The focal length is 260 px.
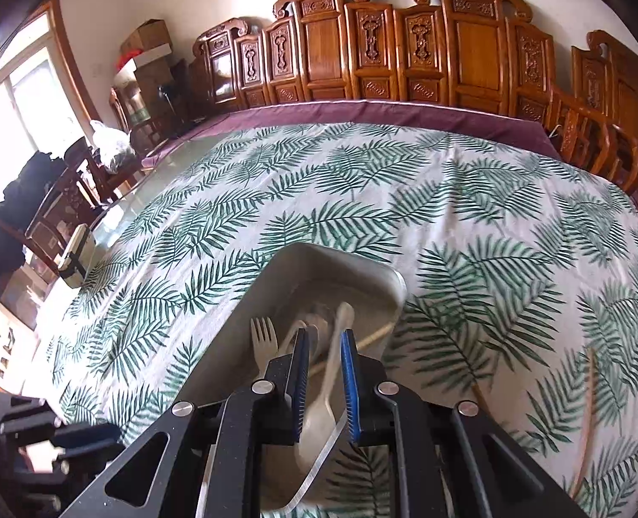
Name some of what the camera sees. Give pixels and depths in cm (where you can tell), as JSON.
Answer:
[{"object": "small white box", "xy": [77, 254]}, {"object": "tray", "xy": [393, 280], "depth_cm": 20.0}, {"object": "fork", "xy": [263, 340], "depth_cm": 22.0}, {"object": "spoon", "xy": [323, 416], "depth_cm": 17.6}]

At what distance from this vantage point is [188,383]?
17.0 cm

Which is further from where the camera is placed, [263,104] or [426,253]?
[263,104]

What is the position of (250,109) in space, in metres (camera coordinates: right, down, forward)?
(-0.396, -0.863, 1.288)

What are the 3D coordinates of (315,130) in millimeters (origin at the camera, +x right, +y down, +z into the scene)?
(-9, -298, 551)

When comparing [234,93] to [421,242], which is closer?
[421,242]

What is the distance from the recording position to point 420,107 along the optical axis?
0.849 metres

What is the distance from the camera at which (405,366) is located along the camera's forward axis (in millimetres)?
197

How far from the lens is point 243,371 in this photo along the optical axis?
222 millimetres

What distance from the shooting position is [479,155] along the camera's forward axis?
38.0 centimetres

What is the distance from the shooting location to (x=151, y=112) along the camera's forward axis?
1264 millimetres

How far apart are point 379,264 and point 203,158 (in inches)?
24.05

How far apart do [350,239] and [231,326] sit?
168 millimetres

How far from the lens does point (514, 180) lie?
322mm

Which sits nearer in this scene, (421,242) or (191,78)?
(421,242)

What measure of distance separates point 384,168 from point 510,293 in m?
0.267

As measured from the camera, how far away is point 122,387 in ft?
0.745

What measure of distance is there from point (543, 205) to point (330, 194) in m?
0.333
